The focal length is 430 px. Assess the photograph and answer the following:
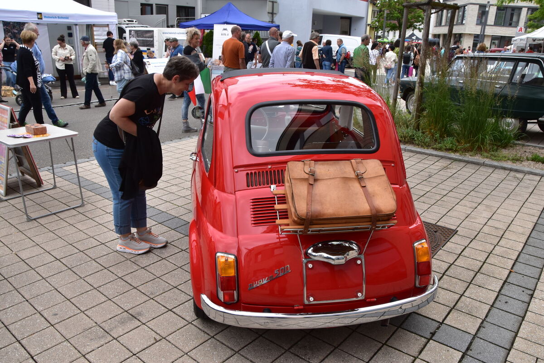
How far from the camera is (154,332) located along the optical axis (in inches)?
123

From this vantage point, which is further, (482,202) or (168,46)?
(168,46)

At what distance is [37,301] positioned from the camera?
3.47 m

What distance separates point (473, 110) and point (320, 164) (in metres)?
5.68

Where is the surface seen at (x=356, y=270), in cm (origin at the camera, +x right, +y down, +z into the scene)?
(53, 56, 269)

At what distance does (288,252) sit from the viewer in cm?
265

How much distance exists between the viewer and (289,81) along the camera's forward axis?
3.50 m

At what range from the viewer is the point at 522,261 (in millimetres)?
4203

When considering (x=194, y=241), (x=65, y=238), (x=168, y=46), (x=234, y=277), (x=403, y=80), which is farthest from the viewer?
(x=168, y=46)

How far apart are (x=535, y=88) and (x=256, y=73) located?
7.02 meters

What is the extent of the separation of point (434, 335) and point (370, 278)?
0.89 meters

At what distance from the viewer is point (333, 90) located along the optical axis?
3424 mm

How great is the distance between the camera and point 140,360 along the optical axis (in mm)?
2834

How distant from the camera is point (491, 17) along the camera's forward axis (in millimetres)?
59812

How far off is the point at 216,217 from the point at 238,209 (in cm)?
17

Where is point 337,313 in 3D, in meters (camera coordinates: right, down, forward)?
(0.40, 0.81, 2.62)

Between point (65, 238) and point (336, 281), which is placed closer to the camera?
point (336, 281)

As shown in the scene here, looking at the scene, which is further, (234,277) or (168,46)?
(168,46)

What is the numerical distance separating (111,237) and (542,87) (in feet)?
27.3

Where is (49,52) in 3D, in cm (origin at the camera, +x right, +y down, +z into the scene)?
(-902, -520, 1733)

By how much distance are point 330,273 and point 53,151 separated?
6705 mm

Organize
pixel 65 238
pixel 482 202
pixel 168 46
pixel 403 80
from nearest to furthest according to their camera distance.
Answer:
pixel 65 238, pixel 482 202, pixel 403 80, pixel 168 46

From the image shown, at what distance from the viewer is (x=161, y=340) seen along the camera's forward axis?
9.95 feet
